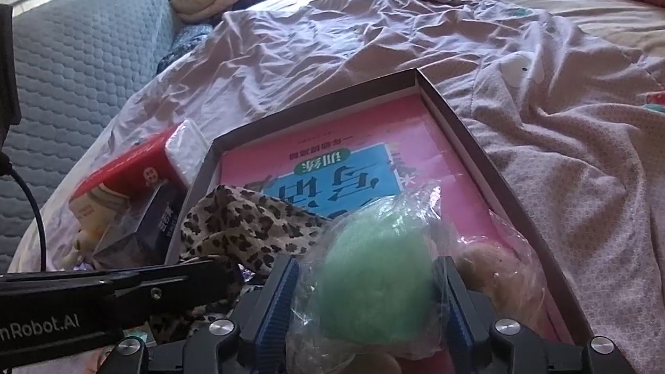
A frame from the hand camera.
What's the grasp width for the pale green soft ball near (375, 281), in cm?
around 3.8 cm

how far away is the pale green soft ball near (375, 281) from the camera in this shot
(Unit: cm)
around 9.9 cm

